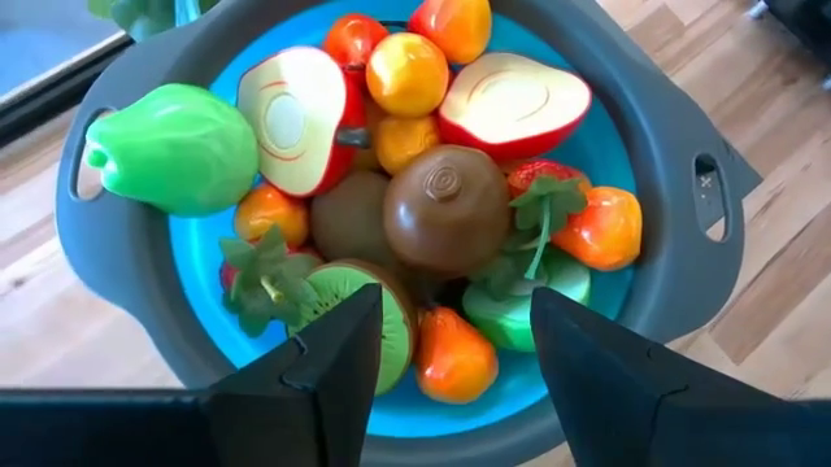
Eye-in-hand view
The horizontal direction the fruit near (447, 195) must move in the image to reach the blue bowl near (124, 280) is left.
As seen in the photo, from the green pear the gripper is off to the right.
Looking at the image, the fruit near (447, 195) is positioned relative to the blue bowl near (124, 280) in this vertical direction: up.
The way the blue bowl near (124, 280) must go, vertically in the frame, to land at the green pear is up.
